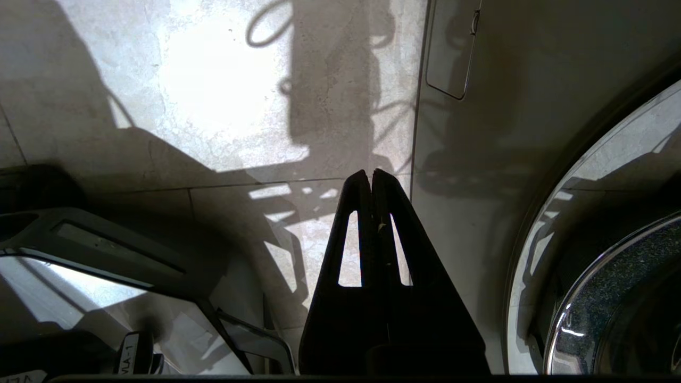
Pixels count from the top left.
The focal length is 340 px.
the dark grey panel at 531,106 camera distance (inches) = 11.4
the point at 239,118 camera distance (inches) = 19.5
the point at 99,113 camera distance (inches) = 18.0
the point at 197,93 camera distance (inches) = 18.5
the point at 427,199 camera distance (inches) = 20.8
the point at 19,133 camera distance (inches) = 17.8
